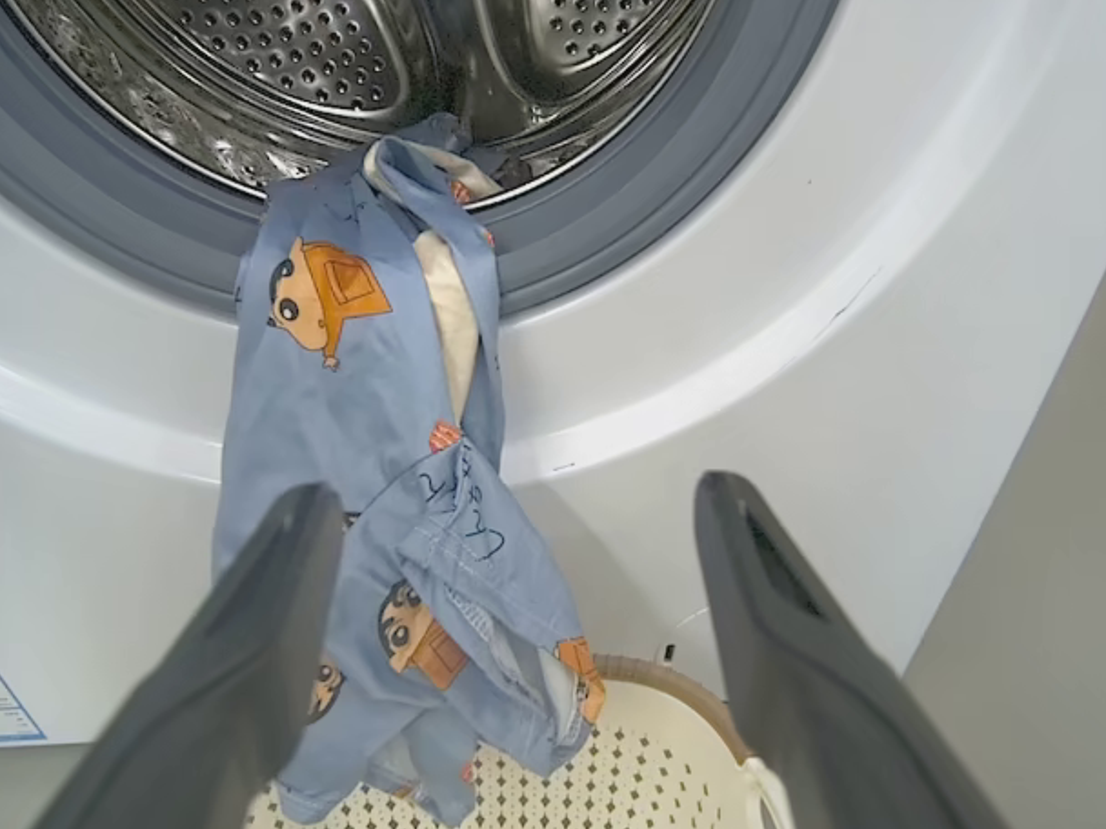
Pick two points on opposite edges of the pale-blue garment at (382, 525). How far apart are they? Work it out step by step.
Actual span ≈ 27.4 cm
Opposite edges: (298, 182), (455, 821)
Span in the image = √((455 − 298)² + (821 − 182)²) = 658 px
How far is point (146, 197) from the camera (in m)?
0.324
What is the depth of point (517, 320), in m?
0.352
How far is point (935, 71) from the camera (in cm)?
29.8
